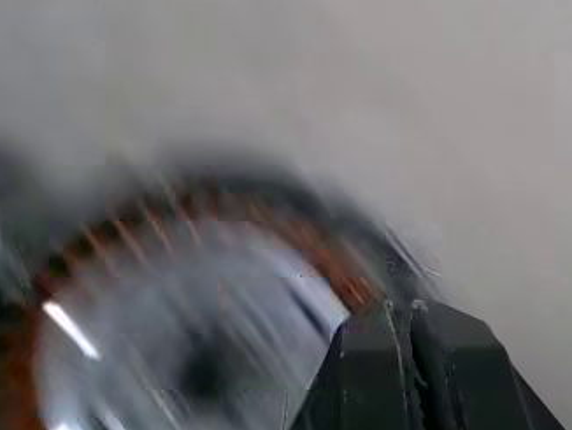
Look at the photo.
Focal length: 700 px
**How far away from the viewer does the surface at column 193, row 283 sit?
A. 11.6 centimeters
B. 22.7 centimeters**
A

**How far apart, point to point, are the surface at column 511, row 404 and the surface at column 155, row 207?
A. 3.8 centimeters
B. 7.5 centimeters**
B

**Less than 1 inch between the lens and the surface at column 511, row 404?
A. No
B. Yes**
A

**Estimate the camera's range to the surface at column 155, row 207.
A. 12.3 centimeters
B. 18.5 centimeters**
A

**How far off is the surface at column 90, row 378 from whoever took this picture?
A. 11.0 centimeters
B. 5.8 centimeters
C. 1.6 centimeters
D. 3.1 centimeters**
A

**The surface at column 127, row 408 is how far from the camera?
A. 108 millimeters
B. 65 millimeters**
A

